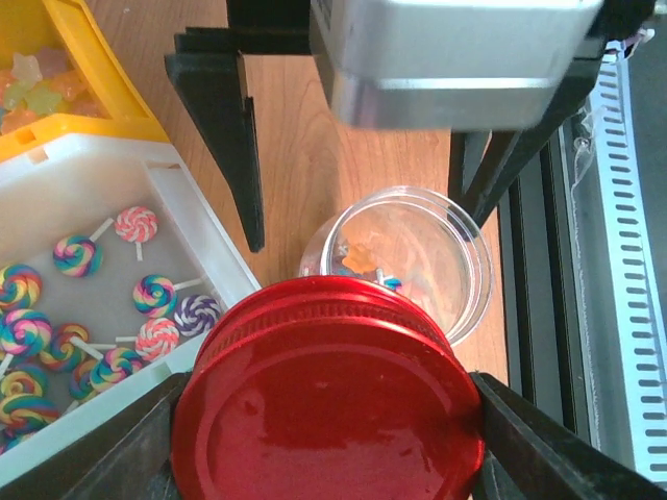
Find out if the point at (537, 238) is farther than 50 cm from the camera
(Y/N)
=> N
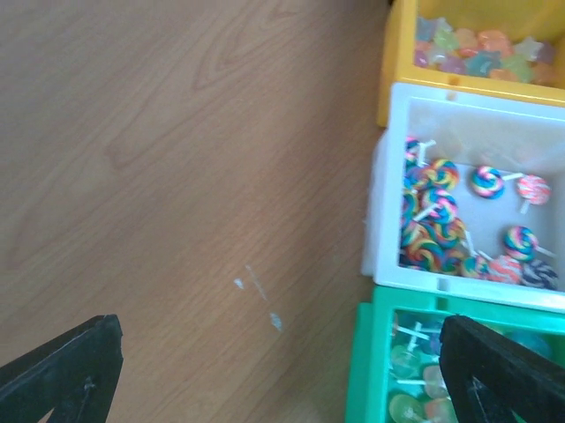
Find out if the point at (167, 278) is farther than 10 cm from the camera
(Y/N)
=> Y
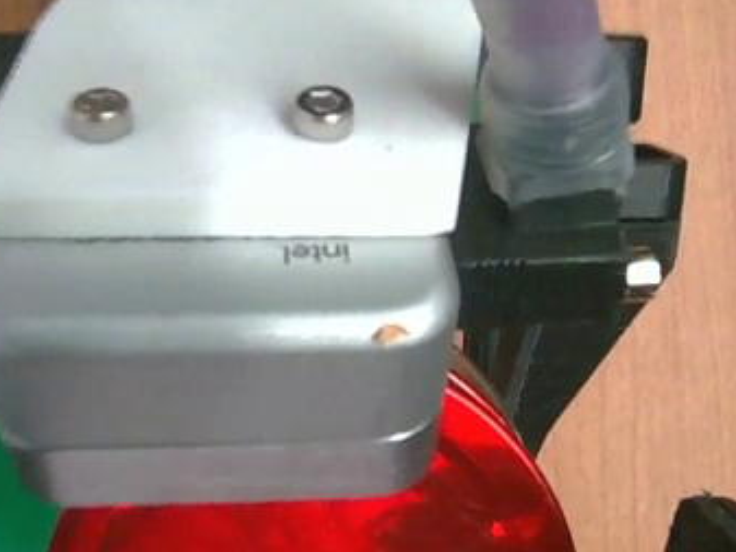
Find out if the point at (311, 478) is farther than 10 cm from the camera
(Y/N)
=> N
